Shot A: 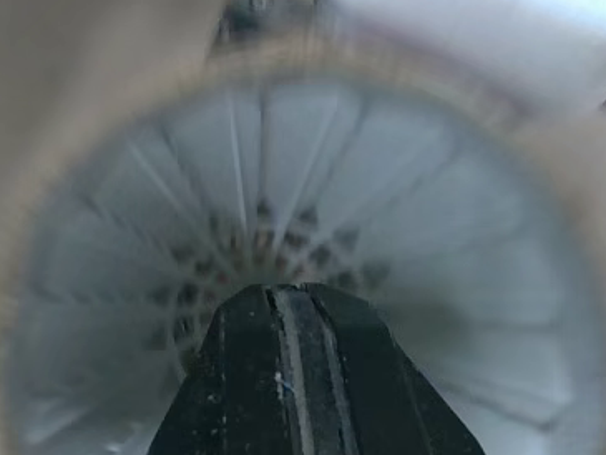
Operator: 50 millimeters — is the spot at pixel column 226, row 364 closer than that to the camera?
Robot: No
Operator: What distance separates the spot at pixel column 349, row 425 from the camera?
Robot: It's about 63 millimeters away.
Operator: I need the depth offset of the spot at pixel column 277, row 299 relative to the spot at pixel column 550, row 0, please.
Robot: Approximately -25 millimeters.
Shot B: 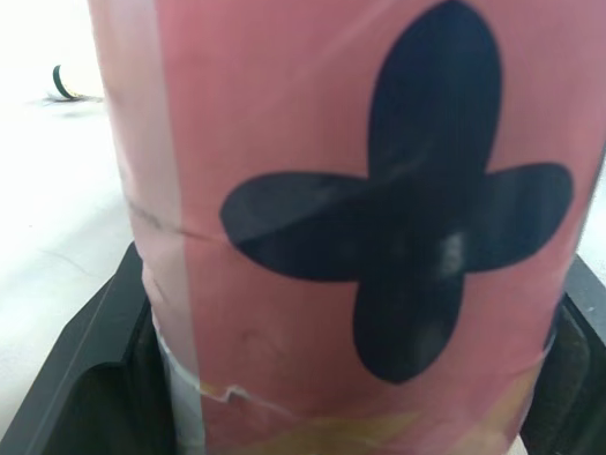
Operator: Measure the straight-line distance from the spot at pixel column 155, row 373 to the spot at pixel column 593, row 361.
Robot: Close to 59 millimeters.
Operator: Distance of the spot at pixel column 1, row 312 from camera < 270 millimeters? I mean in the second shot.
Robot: Yes
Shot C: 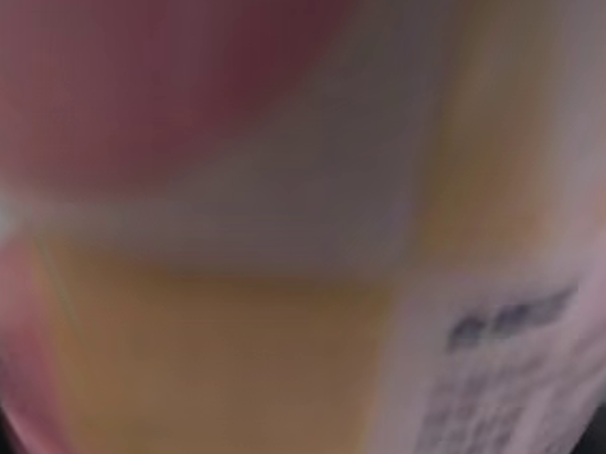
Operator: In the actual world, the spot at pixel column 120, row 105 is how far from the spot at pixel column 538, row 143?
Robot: I'd say 26 millimeters.
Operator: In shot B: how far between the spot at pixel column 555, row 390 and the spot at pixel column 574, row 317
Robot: The distance is about 11 millimeters.
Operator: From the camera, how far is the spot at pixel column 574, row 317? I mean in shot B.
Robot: About 64 millimeters.
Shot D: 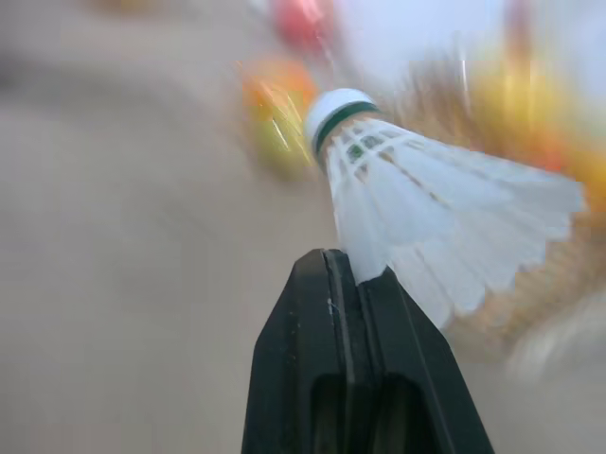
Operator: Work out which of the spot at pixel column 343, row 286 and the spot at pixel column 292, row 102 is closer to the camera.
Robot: I'd say the spot at pixel column 343, row 286.
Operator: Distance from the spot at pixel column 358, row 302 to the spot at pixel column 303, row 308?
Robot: It comes to 11 millimeters.
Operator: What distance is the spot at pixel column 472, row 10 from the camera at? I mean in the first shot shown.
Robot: It's roughly 105 millimeters from the lens.
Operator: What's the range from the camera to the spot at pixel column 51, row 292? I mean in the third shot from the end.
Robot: Roughly 141 millimeters from the viewpoint.
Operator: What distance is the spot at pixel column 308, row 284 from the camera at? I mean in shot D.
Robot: Estimated at 70 millimeters.
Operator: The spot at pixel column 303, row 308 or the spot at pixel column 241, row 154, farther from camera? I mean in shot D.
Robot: The spot at pixel column 241, row 154 is deeper.
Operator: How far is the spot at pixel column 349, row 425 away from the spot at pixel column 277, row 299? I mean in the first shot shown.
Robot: Around 22 millimeters, point to point.
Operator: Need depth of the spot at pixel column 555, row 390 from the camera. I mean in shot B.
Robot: Estimated at 65 millimeters.
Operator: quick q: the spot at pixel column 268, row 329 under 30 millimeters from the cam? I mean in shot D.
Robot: No
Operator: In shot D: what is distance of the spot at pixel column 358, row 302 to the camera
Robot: The camera is 68 millimeters from the spot at pixel column 358, row 302.
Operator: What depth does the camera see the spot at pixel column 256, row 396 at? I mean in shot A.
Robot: The spot at pixel column 256, row 396 sits about 65 millimeters away.
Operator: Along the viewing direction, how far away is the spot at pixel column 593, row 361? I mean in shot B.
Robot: The spot at pixel column 593, row 361 sits about 61 millimeters away.
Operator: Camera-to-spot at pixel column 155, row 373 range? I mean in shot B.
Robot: 63 millimeters or so.
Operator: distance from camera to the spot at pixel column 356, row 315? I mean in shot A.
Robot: Its depth is about 78 millimeters.
